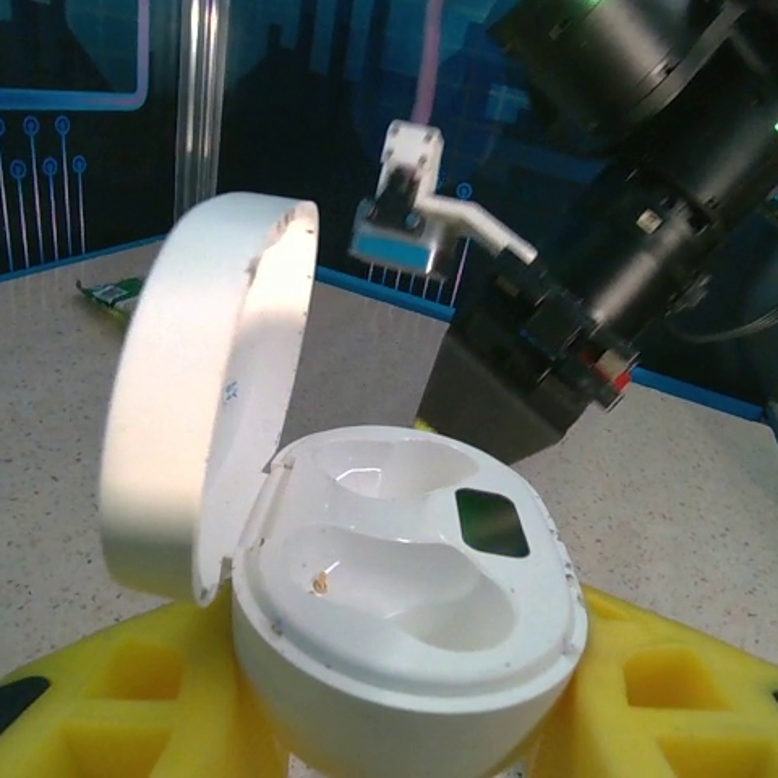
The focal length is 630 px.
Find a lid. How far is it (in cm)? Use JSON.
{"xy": [216, 328], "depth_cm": 5.2}
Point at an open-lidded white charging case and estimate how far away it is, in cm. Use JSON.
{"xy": [410, 615], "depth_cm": 6.2}
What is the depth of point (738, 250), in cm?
63.8
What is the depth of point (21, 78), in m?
0.567
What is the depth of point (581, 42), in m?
0.204
